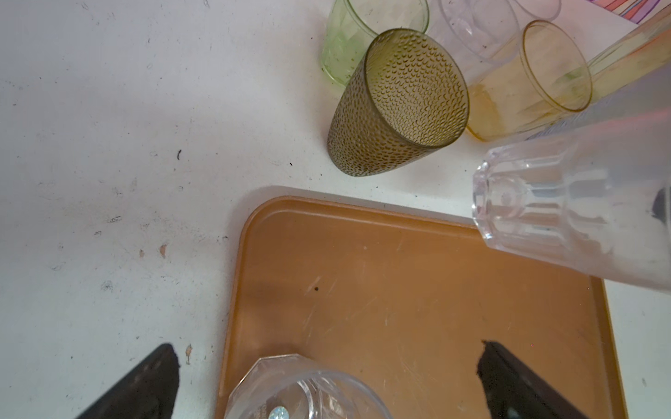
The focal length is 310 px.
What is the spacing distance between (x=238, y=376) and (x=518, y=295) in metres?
0.261

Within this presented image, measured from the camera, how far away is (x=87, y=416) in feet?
0.231

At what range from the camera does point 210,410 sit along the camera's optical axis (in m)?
0.202

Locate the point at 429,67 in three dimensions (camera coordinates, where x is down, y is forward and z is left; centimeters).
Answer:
(-9.3, 21.4, -6.6)

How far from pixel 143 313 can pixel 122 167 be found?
0.091 metres

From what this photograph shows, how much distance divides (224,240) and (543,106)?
0.271 meters

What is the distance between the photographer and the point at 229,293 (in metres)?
0.217

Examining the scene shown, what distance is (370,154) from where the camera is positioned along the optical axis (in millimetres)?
208

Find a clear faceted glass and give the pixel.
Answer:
(588,211)

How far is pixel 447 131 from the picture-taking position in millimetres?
205

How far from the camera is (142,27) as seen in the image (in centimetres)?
22.7

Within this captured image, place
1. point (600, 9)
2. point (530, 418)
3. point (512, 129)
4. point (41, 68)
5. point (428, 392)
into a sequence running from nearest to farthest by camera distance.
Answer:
point (530, 418) < point (41, 68) < point (428, 392) < point (512, 129) < point (600, 9)

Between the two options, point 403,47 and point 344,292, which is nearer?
point 403,47

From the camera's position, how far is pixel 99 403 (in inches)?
2.90

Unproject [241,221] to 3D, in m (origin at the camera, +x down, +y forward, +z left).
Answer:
(0.008, 0.229, 0.069)

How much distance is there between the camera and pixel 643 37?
32.1 cm

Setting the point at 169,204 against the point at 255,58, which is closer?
the point at 169,204

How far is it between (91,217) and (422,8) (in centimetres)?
27.4
